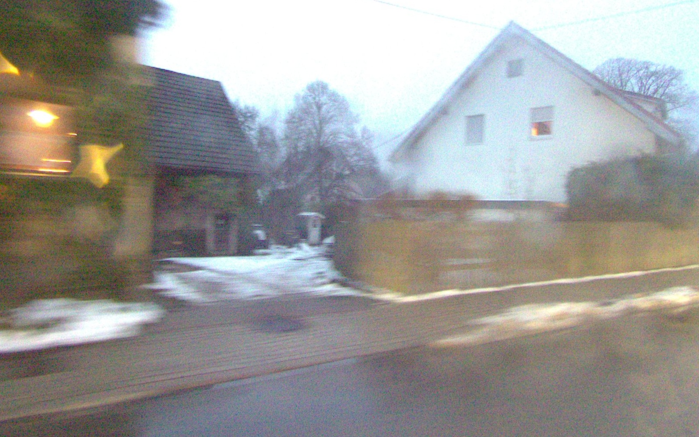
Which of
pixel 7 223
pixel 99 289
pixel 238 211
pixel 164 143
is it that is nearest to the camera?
pixel 7 223

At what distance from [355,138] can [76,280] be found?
3725 centimetres

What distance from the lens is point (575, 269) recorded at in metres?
9.98

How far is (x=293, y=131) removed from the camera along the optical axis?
27102mm

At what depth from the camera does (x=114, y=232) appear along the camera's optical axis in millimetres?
6350

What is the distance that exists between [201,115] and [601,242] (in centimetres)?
1733

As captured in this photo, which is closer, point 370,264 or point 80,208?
point 80,208

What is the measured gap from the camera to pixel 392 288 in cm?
719

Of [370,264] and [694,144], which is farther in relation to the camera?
[694,144]

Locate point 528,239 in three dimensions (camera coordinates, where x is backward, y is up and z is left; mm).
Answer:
(-8976, -414, -3608)

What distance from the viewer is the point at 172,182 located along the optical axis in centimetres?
1797

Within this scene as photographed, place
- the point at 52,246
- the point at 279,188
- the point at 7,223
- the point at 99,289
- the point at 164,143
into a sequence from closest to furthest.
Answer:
the point at 7,223, the point at 52,246, the point at 99,289, the point at 164,143, the point at 279,188

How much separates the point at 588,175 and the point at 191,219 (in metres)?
15.1

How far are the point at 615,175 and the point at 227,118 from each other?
16.9 metres

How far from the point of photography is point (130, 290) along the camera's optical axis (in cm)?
642

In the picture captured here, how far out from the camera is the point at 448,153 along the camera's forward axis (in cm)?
2076

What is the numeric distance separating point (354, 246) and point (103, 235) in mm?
4617

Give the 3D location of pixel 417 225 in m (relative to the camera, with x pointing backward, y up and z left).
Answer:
(-7.22, -0.11, -1.12)

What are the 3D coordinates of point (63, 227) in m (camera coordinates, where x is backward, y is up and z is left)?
(-5.75, -0.13, 3.96)

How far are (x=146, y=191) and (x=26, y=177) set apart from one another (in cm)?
157

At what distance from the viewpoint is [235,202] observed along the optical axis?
19.7m

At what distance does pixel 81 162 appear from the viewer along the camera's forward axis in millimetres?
6010

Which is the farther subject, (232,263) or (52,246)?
(232,263)
